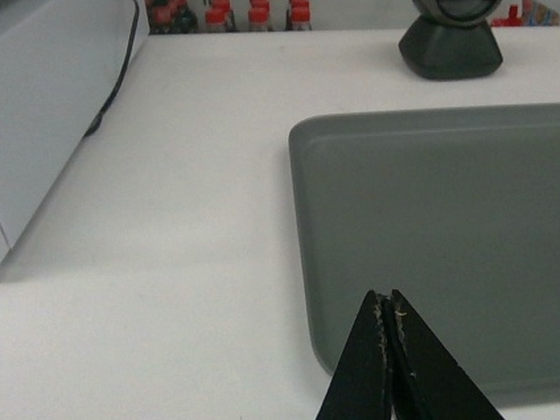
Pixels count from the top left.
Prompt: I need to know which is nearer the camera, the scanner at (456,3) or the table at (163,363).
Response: the table

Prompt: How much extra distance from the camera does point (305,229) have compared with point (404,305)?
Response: 21.6cm

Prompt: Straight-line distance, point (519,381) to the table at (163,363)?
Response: 15.9cm

